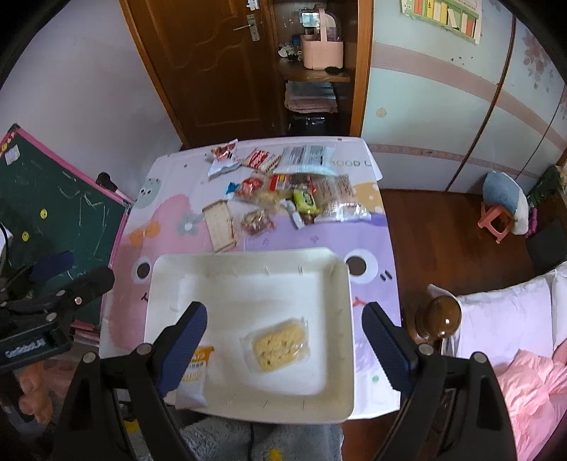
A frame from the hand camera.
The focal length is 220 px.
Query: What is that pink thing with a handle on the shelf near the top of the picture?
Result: A pink bag or basket
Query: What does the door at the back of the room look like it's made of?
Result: It looks like it is made of brown wood.
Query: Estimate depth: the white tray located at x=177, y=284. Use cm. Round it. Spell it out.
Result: thirty-eight centimetres
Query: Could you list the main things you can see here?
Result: There is a table with a cartoon print, a large white tray, various small packets, a door, a green board, a small stool, a pillow and black gripper fingers.
